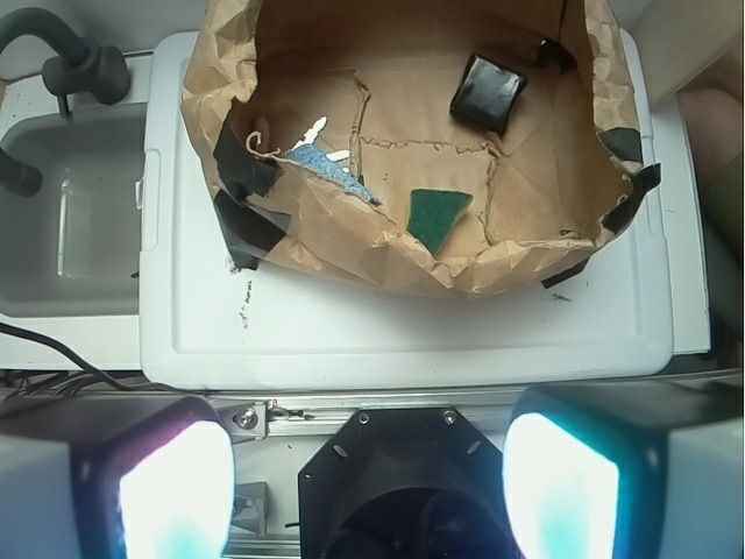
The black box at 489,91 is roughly 4.2 centimetres across.
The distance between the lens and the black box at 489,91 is 27.5 centimetres.
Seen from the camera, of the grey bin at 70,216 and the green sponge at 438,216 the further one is the grey bin.
